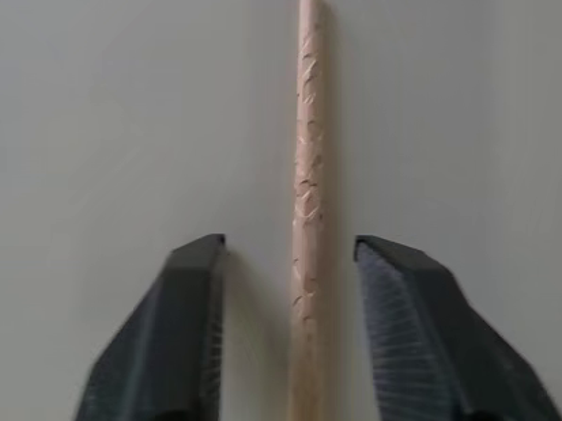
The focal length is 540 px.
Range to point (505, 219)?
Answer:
0.124 m
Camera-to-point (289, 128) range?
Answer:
0.117 m
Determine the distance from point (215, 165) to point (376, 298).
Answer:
0.042 m
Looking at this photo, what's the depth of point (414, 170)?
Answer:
0.120 m
